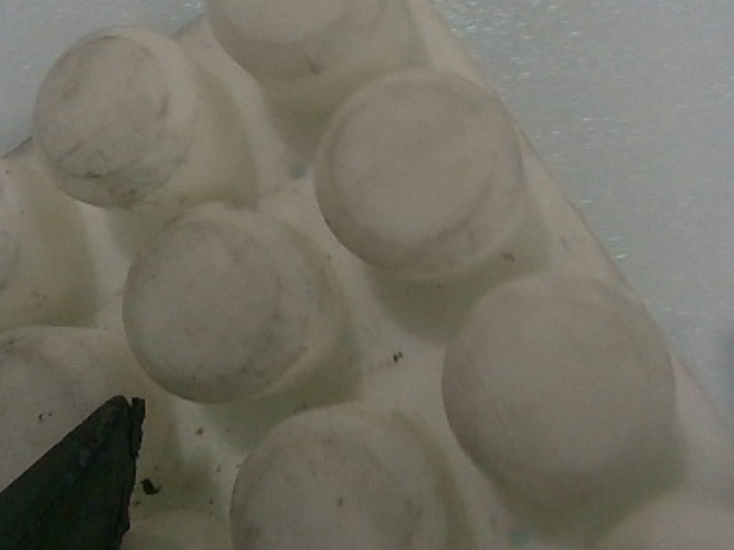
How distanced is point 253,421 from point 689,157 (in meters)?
0.075

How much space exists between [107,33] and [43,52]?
0.154 ft

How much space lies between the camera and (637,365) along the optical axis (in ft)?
0.264

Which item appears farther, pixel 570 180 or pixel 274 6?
pixel 570 180

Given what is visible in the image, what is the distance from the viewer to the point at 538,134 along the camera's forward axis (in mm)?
119

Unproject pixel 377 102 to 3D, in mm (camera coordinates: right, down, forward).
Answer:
(1, -21, 90)

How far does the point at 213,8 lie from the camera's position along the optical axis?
98 millimetres

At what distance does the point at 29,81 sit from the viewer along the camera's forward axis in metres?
0.138

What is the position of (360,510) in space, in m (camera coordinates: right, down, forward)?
(-0.001, 0.026, 0.086)

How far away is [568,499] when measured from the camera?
3.21 inches

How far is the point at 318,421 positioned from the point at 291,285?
16 millimetres

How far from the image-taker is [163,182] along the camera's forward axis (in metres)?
0.100

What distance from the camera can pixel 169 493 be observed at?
0.362 feet

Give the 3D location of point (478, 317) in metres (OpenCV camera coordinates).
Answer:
(0.013, 0.005, 0.086)

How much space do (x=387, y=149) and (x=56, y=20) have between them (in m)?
0.084

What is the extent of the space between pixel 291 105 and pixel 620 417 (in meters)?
0.058

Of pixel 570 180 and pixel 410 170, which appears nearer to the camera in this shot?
pixel 410 170

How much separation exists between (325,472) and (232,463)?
26 mm

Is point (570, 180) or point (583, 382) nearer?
point (583, 382)

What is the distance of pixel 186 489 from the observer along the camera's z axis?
11.0 cm

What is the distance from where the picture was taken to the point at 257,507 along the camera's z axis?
90 millimetres
